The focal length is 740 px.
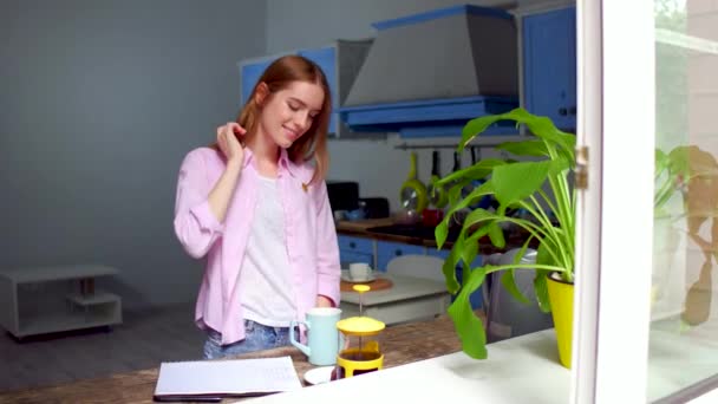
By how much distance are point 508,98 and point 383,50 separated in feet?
3.33

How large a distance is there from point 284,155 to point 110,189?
4.38 m

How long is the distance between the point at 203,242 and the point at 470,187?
3.01 meters

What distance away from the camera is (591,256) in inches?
29.2

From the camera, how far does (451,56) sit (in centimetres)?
449

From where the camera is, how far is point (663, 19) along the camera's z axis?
80 cm

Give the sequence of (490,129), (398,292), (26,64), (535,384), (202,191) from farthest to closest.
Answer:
(26,64) > (490,129) > (398,292) > (202,191) > (535,384)

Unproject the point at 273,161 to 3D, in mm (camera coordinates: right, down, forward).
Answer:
(-241, -115, 2076)

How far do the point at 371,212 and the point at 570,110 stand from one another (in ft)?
5.75

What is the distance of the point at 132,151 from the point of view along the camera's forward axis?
6.15 meters

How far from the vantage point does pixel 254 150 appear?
6.72 ft

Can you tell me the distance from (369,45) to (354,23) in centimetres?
49

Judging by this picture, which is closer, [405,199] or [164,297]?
[405,199]

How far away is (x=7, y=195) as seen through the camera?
5.62 m

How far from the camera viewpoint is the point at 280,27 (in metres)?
6.79

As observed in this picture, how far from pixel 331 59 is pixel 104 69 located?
6.37 ft

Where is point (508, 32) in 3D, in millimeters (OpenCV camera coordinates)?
(948, -1076, 4684)

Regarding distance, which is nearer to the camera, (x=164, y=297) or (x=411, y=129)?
(x=411, y=129)

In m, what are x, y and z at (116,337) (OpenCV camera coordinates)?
(-1.75, 0.98, 5.33)

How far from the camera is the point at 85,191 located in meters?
5.94

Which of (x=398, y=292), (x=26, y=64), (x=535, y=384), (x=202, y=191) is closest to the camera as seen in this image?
(x=535, y=384)

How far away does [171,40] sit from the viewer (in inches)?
248

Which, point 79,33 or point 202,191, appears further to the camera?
point 79,33
